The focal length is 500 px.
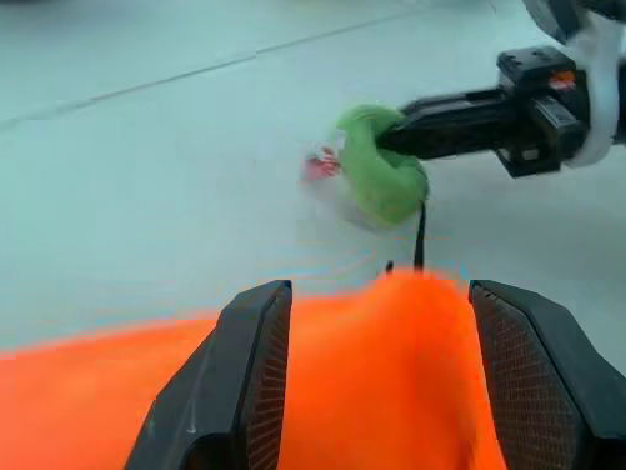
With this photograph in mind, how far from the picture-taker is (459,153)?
0.247m

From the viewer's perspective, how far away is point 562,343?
68mm

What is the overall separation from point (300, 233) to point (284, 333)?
15.7cm

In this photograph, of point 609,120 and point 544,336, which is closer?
point 544,336

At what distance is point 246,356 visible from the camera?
6.9cm

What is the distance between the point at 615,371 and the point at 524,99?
20.2 centimetres

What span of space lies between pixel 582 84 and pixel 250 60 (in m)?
0.238

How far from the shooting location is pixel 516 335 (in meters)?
0.077

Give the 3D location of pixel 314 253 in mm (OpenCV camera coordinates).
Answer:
(1, 9, 237)

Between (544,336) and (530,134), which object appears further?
(530,134)

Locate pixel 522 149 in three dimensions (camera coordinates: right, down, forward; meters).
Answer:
(0.105, -0.043, 0.245)

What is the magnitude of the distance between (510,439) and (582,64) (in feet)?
0.686

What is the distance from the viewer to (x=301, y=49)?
1.330ft

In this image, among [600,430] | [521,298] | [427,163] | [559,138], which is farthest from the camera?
[427,163]

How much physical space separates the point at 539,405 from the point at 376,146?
0.604 feet

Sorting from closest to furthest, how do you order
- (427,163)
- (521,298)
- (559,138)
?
(521,298) → (559,138) → (427,163)

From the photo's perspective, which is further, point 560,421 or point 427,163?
point 427,163

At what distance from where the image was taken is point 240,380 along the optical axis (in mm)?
66

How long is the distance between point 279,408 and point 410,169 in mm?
180

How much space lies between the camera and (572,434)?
0.059m

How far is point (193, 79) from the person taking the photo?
13.60 inches

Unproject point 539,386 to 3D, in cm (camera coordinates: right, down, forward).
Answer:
(3.2, 2.2, 6.8)

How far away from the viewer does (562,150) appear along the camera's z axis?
224 mm
